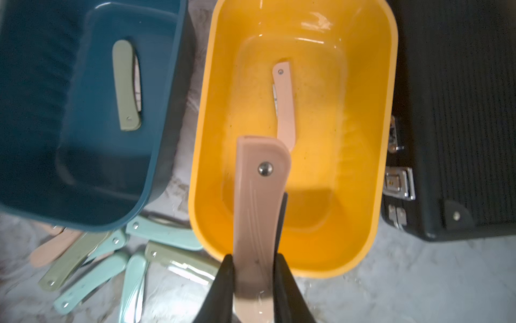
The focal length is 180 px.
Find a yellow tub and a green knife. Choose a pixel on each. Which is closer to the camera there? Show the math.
Yellow tub: pixel (387, 112), depth ~ 15.4 cm
Green knife: pixel (125, 83), depth ~ 21.2 cm
Compare the depths: 15.4 < 21.2
Closer to the camera: yellow tub
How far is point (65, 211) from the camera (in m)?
0.172
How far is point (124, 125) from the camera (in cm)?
21.2
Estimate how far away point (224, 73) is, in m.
0.190
